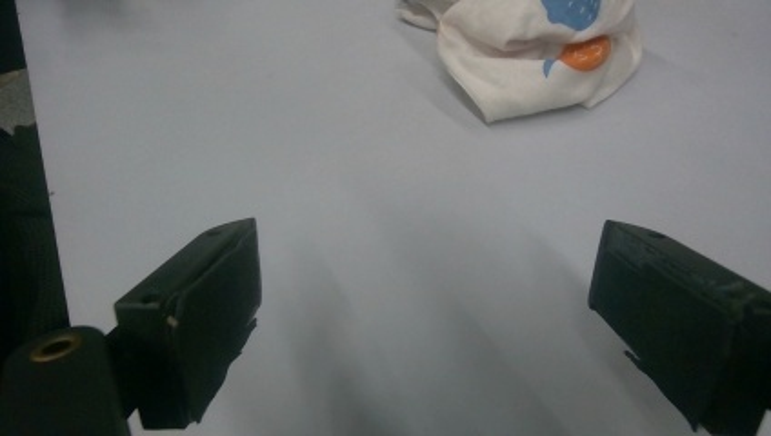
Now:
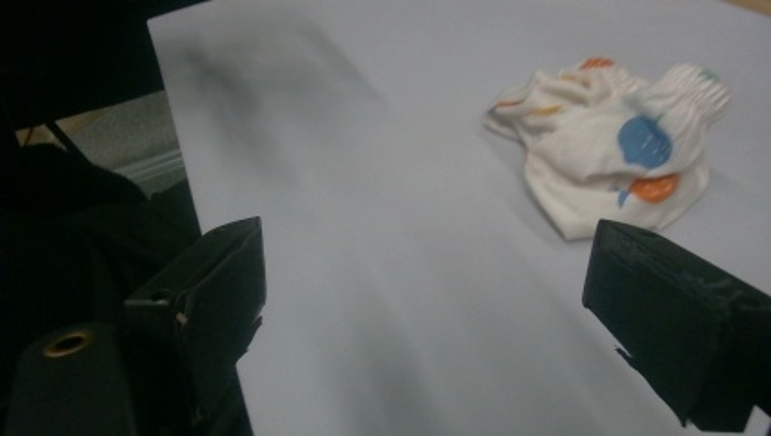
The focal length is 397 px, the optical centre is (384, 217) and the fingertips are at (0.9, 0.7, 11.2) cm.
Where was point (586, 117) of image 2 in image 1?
out of view
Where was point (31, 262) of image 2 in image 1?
out of view
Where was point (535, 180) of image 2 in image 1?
[449, 54]
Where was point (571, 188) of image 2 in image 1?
[490, 59]
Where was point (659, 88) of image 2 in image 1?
out of view
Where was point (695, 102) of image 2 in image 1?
out of view
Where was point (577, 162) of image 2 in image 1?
[495, 25]
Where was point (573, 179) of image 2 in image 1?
[492, 48]
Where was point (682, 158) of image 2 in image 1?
[612, 16]
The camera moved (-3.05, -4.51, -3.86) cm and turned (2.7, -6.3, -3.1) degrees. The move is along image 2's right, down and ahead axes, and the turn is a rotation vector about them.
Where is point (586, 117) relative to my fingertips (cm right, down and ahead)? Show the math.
Match in image 1: out of view, so can't triangulate
Depth: about 21.6 cm
Right of the camera = (x - centre x) * depth / focal length = (586 - 384) * 21.6 / 397 = 11.0 cm
Down from the camera = (y - centre y) * depth / focal length = (117 - 217) * 21.6 / 397 = -5.4 cm
Offset = (right, down, depth) - fingertips = (11.0, -5.4, 21.6) - (0.9, 0.7, 11.2) = (10.1, -6.1, 10.4) cm
Is that point where the fingertips would close? no
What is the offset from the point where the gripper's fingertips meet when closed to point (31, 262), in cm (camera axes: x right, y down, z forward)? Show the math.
Match in image 1: out of view, so can't triangulate
Depth: about 23.0 cm
Right of the camera: about -20.7 cm
Down from the camera: about 2.7 cm
Offset = (right, down, depth) - fingertips = (-20.7, 2.7, 23.0) - (0.9, 0.7, 11.2) = (-21.6, 2.0, 11.8) cm
Is that point where the fingertips would close? no
